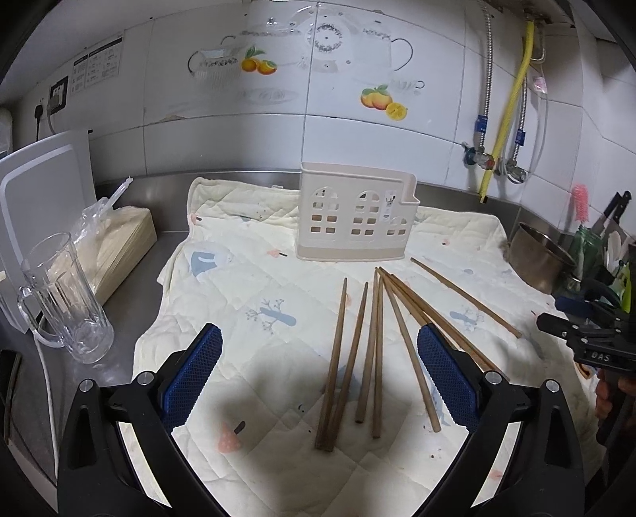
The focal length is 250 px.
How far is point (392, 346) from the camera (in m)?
0.25
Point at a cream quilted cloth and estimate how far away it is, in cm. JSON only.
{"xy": [254, 286], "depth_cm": 31.6}
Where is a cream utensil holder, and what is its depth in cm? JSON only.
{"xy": [356, 213], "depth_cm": 35.2}
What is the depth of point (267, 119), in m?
0.39
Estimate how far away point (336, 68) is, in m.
0.35
